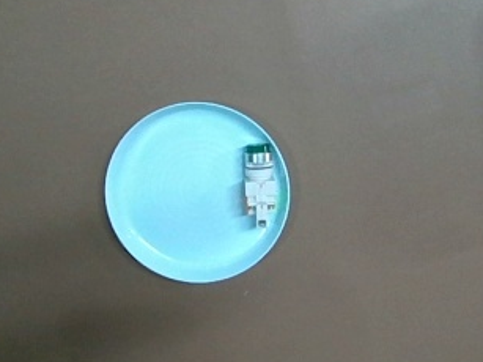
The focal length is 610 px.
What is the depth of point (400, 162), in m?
0.623
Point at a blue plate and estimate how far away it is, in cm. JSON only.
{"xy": [169, 192], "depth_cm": 62.3}
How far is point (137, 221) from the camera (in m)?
0.626
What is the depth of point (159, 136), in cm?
61.4
